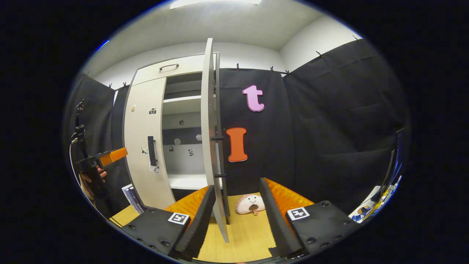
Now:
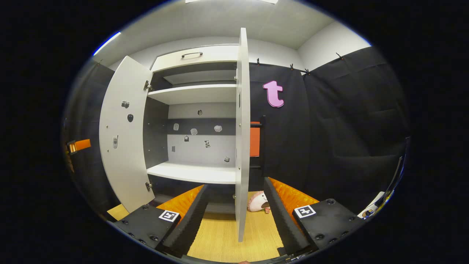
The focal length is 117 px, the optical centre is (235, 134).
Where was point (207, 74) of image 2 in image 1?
[185, 85]
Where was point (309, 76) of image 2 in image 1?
[289, 78]
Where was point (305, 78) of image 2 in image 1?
[285, 80]
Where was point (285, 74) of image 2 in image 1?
[266, 77]
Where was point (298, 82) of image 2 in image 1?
[279, 84]
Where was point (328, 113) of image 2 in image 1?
[310, 112]
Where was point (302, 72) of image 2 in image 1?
[283, 74]
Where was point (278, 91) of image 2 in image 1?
[258, 95]
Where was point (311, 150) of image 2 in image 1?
[296, 150]
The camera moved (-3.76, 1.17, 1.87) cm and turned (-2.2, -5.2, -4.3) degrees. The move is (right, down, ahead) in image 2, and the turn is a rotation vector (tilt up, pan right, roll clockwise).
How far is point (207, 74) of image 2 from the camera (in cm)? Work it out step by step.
Match in image 1: (185, 85)
Lens distortion: too large to triangulate
Depth by eye ~ 39.6 cm
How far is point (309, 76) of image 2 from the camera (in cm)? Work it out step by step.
Match in image 1: (289, 78)
Lens distortion: too large to triangulate
Depth by eye ~ 61.5 cm
